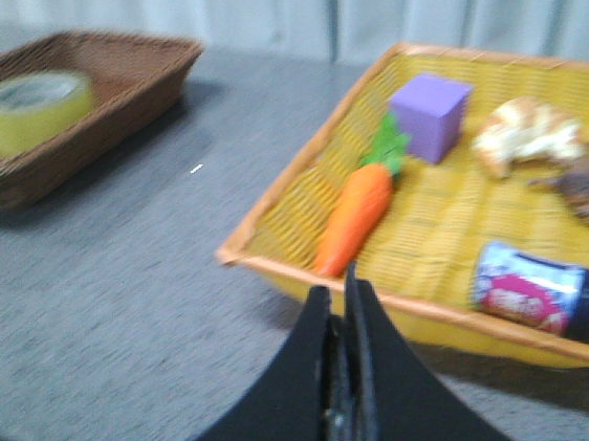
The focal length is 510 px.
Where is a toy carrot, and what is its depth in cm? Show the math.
Location: (364, 200)
Edges: (343, 188), (386, 209)
Apparent size = √((386 - 343)² + (209 - 188)²) = 48 px
True size ≈ 4.2 cm
Distance from the camera = focal length × true size / apparent size = 510 × 4.2 / 48 = 44.6 cm
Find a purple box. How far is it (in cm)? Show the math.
Location: (430, 105)
Edges: (415, 154), (435, 76)
Apparent size = √((435 - 415)² + (154 - 76)²) = 81 px
True size ≈ 8.4 cm
Distance from the camera = focal length × true size / apparent size = 510 × 8.4 / 81 = 52.9 cm
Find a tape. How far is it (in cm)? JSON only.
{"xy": [43, 103], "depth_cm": 58.4}
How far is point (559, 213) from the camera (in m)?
0.46
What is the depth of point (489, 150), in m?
0.49
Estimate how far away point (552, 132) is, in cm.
48.7
